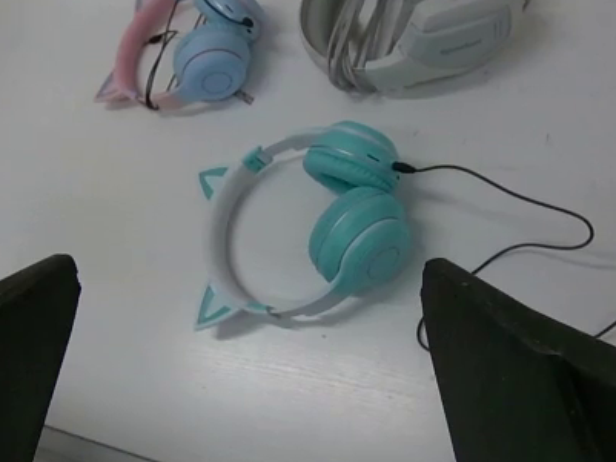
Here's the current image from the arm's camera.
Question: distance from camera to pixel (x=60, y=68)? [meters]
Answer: 0.803 meters

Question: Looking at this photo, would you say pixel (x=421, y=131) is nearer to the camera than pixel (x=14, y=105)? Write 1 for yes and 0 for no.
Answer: 1

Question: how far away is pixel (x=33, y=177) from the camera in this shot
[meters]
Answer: 0.739 meters

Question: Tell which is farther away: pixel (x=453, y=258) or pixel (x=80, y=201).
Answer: Pixel (x=80, y=201)

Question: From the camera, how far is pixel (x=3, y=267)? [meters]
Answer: 0.697 meters

